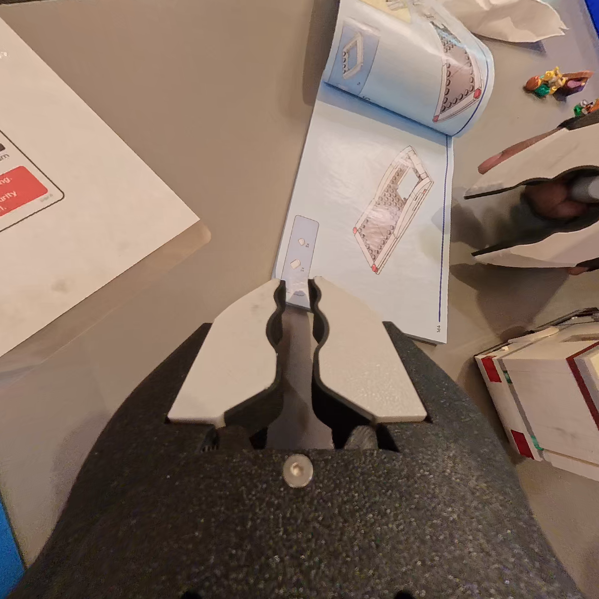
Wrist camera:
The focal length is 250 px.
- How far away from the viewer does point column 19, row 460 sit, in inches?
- approx. 4.3 in
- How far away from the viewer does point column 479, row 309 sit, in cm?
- approx. 19.7 cm
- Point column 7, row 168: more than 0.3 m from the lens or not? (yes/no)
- no
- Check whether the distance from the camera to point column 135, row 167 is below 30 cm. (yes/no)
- yes
